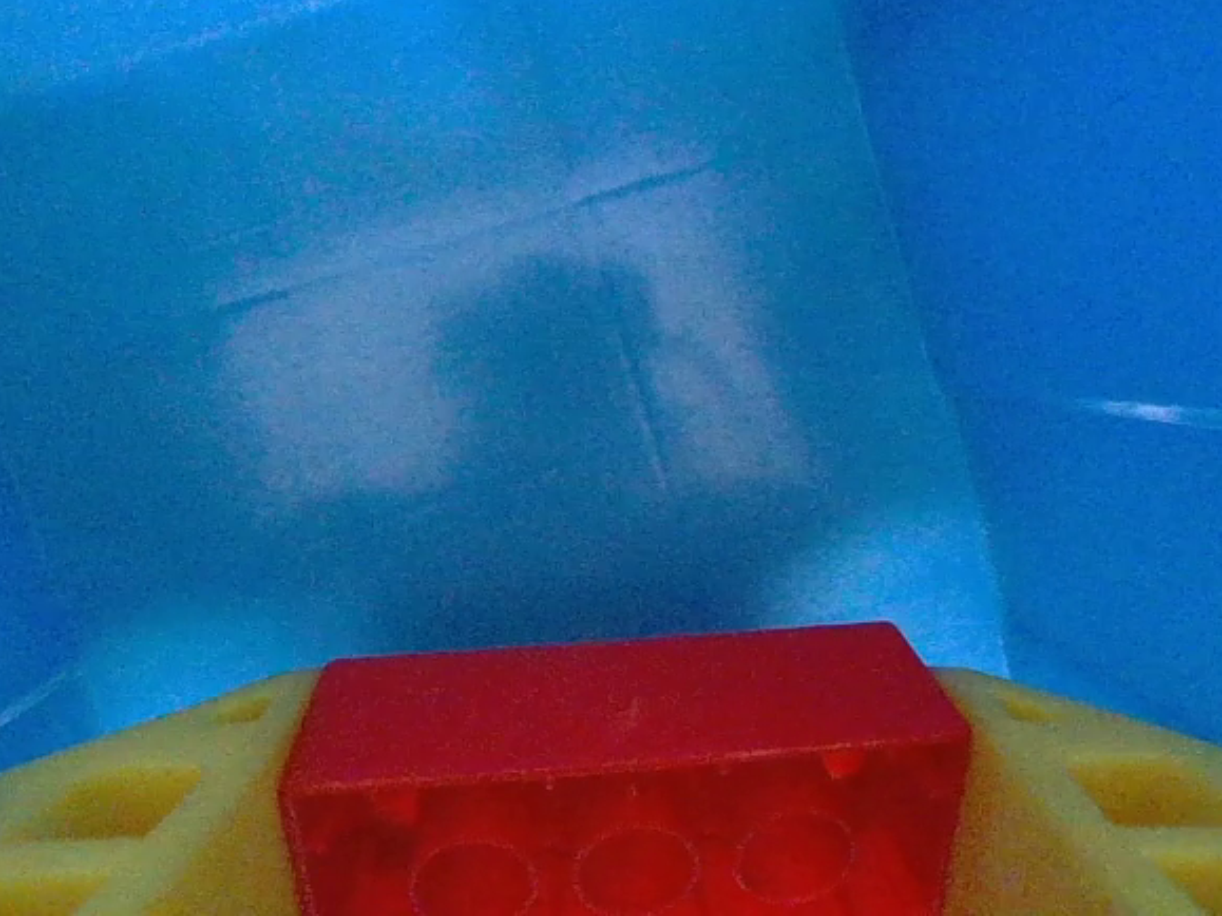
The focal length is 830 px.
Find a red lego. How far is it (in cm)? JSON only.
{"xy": [767, 773], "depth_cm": 7.3}
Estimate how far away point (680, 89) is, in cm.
11.1
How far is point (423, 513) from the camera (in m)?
0.11
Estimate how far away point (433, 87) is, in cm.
10.8
